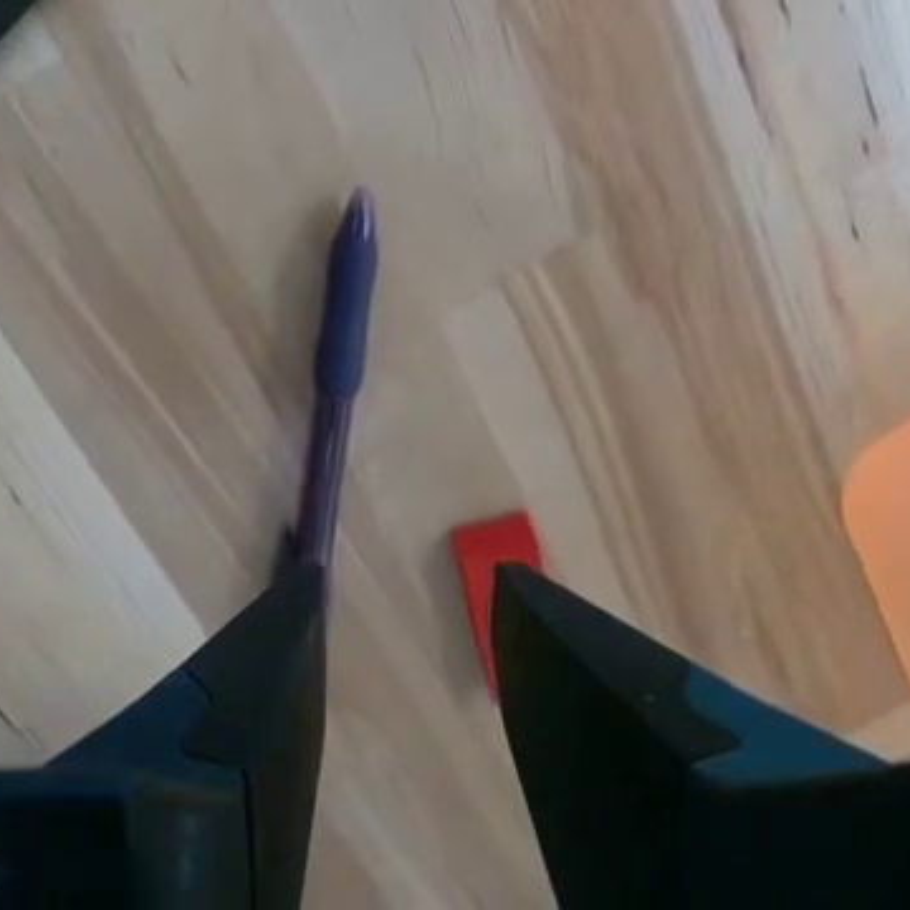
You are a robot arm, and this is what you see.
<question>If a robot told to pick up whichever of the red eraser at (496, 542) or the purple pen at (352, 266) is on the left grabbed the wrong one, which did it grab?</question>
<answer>The red eraser.</answer>
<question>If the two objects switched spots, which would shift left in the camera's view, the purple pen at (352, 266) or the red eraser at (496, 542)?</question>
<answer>The red eraser.</answer>
